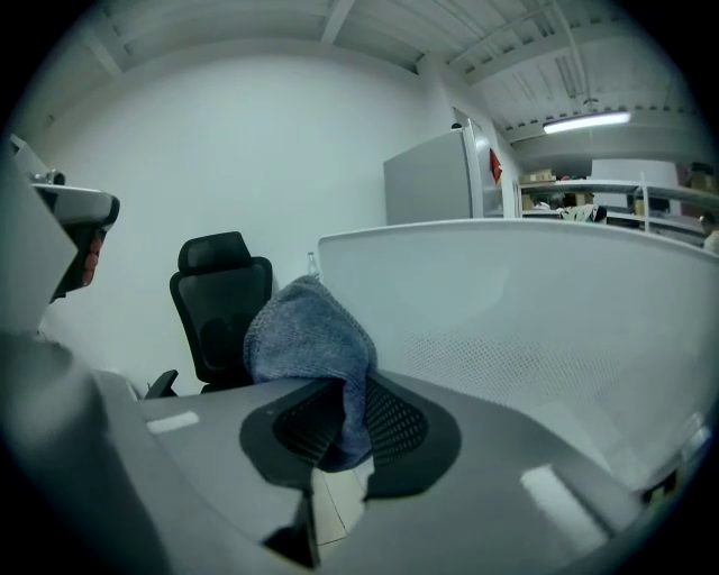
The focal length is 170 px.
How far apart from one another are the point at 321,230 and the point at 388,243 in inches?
35.39

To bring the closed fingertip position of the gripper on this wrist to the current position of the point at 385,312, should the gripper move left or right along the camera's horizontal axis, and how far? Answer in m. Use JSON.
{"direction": "right", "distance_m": 0.025}

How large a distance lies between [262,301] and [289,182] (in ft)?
2.120

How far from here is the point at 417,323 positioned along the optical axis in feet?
0.352

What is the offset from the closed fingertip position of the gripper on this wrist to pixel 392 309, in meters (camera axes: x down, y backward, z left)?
(-0.037, -0.004, -0.029)

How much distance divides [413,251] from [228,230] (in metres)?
0.978

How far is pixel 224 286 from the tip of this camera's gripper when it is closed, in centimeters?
86.0

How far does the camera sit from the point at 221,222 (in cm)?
69.4

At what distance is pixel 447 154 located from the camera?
0.585 m

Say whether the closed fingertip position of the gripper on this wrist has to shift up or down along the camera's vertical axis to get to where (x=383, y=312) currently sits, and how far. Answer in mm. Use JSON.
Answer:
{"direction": "up", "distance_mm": 35}

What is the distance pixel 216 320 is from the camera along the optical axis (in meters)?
0.662

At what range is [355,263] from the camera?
0.384 ft

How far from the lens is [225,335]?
0.685 metres

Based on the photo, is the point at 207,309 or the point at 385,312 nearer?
the point at 385,312

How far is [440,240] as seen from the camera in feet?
0.251

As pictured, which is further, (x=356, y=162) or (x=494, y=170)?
(x=356, y=162)

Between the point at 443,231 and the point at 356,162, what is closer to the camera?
the point at 443,231

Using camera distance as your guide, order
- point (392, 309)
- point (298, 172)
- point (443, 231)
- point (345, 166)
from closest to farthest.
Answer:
point (443, 231) → point (392, 309) → point (298, 172) → point (345, 166)

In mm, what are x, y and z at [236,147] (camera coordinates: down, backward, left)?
(-734, -629, 649)

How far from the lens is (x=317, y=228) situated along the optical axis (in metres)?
0.915

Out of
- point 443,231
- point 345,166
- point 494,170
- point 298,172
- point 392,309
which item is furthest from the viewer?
point 345,166

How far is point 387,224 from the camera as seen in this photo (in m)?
1.088

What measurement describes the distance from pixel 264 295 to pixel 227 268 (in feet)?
0.742

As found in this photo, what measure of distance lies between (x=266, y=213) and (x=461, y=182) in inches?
36.88

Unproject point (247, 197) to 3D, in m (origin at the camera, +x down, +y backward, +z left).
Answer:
(-0.459, -0.726, 0.574)

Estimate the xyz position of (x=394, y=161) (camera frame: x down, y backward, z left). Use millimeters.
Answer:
(-706, -822, -204)

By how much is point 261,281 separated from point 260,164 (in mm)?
626
